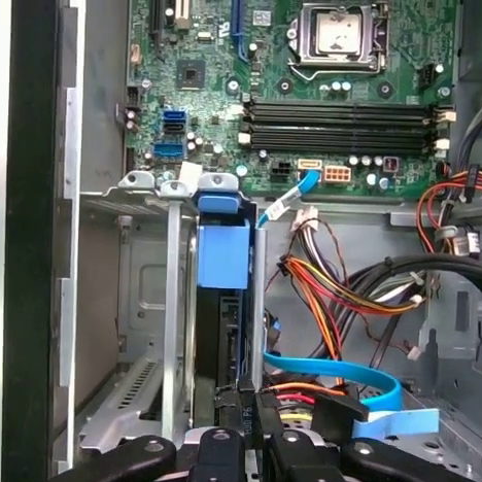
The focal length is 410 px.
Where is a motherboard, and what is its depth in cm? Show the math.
Pixel: (267, 92)
Endpoints: (128, 99), (451, 99)
Apparent size = 451 - 128 = 323 px
Real size: about 24.5 cm
Distance from the camera = focal length * real size / apparent size = 410 * 24.5 / 323 = 31.1 cm
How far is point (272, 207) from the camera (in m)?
0.264
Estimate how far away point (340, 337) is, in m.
0.267
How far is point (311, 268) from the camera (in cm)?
27.4
